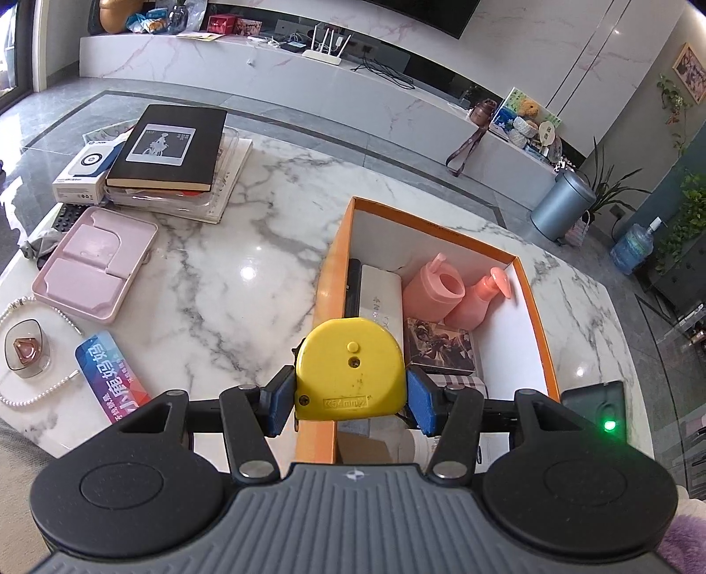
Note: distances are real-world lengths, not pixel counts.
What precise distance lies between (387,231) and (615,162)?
2.38 metres

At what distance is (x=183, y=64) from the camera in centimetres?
129.1

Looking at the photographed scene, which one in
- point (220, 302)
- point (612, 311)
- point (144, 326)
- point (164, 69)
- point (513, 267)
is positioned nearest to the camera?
point (144, 326)

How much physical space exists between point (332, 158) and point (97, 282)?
44.1 cm

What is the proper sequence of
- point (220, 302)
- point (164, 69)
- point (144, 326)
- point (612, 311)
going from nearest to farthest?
1. point (144, 326)
2. point (220, 302)
3. point (612, 311)
4. point (164, 69)

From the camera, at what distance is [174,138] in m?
0.37

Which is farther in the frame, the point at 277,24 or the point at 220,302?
the point at 277,24

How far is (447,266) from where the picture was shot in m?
0.36

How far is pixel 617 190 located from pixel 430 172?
136.2 cm

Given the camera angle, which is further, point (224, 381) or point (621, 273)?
point (621, 273)

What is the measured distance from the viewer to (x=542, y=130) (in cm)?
155.4

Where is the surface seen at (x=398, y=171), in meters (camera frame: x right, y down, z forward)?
(0.208, -0.576, 1.460)

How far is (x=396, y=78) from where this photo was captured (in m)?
1.50

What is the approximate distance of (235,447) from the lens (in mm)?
65

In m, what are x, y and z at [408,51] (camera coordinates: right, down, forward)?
(0.304, -1.335, 1.438)

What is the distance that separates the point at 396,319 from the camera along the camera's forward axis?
351mm

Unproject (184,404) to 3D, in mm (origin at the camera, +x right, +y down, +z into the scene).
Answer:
(-49, 32, 83)

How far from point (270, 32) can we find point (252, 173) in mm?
1592

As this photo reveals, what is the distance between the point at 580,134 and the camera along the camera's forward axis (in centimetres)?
156.4

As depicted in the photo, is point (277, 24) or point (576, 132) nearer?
point (277, 24)

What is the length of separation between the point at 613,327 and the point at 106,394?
927 millimetres

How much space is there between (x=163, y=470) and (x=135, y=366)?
0.26 meters

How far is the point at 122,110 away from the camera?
112.1 centimetres
